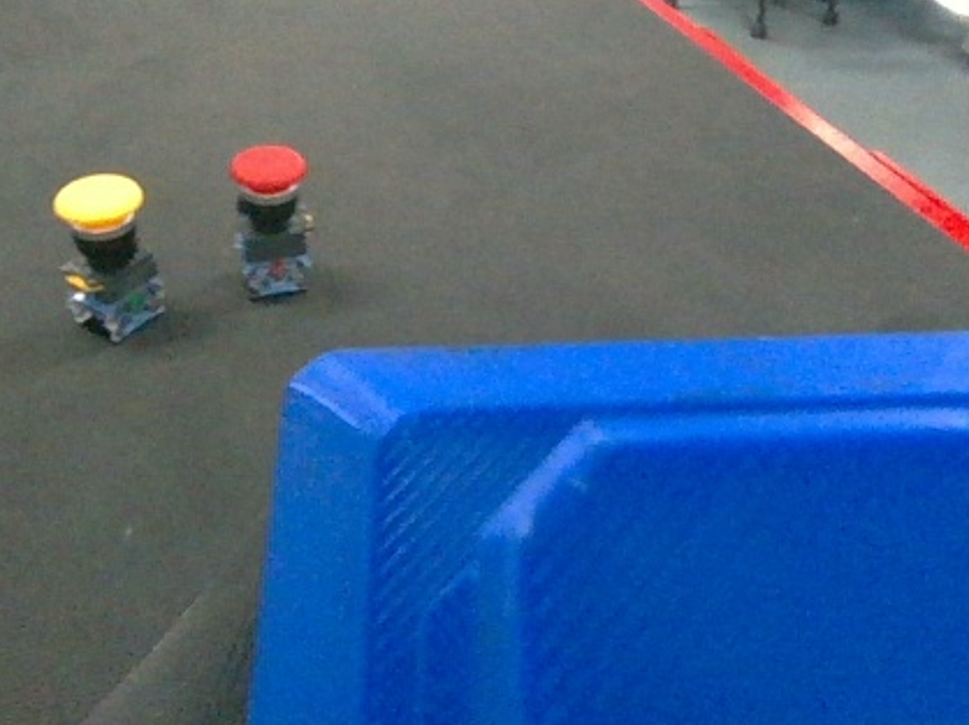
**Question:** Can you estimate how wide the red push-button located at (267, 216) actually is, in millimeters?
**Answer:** 37 mm

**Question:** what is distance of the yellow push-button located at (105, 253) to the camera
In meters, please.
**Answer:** 0.453 m

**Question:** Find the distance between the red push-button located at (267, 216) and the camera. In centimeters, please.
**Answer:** 49.2 cm

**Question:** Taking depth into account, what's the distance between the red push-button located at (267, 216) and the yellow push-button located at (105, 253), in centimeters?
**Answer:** 8.1 cm

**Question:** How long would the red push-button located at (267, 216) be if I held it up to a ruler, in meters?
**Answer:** 0.086 m

